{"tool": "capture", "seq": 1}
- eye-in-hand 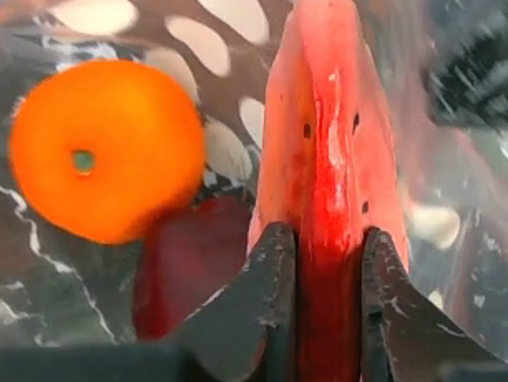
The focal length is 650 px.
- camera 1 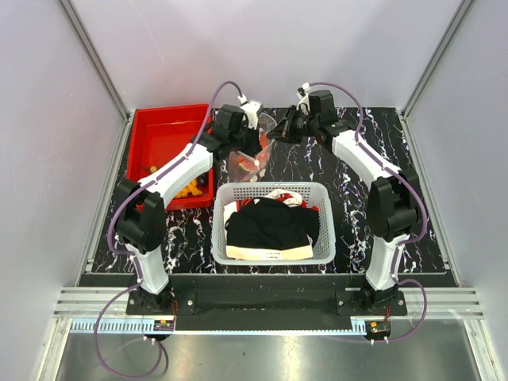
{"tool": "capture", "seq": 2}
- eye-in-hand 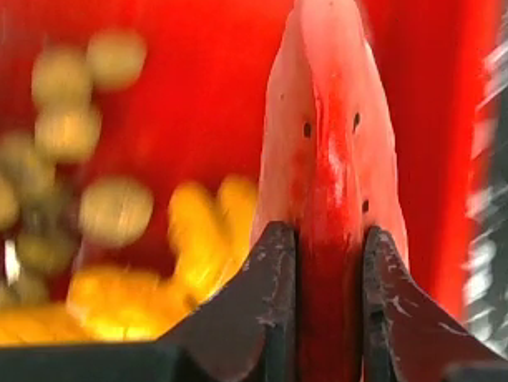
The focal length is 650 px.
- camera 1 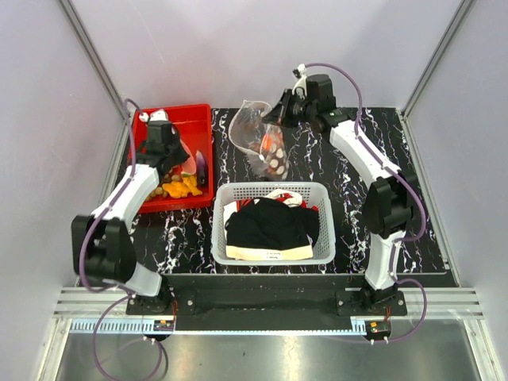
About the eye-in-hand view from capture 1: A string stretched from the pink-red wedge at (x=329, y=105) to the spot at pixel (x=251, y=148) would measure 19.0 centimetres.
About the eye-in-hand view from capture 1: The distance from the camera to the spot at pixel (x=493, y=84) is 10.4 centimetres.
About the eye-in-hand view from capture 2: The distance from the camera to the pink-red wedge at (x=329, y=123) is 13.4 centimetres.
